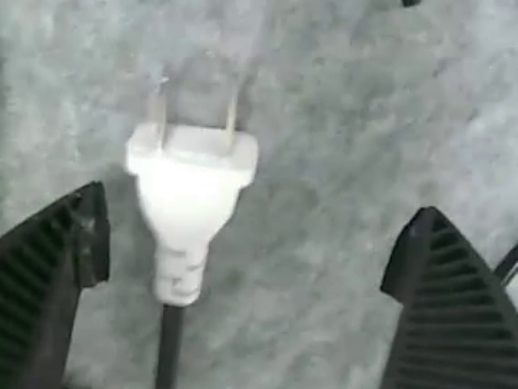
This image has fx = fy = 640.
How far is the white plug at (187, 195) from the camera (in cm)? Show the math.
True span ≈ 2.3 cm
Opposite edges: (126, 167), (231, 215)
Span in pixels = √((231 − 126)² + (215 − 167)²) = 115 px
Depth = focal length × true span ÷ span in pixels = 640 × 2.3 ÷ 115 = 12.8 cm
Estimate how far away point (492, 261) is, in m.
0.160
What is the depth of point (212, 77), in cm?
12.6
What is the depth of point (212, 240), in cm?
14.2
